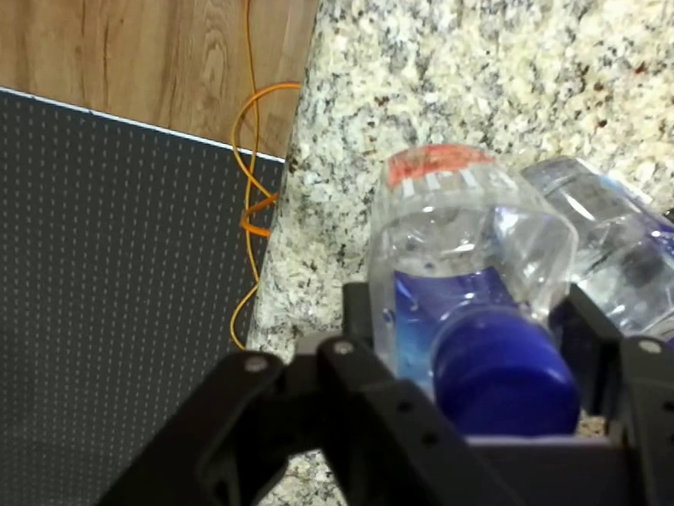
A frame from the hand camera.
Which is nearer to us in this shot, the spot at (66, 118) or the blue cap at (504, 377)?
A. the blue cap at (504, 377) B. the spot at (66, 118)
A.
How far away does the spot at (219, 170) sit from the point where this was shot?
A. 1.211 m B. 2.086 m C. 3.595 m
A.
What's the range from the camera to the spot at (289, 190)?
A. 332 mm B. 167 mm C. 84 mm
A.
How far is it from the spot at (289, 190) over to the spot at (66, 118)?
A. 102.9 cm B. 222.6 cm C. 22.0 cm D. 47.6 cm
A.
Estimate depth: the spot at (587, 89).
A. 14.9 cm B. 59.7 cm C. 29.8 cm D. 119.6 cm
C.
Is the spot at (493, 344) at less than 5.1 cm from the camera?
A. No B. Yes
A.
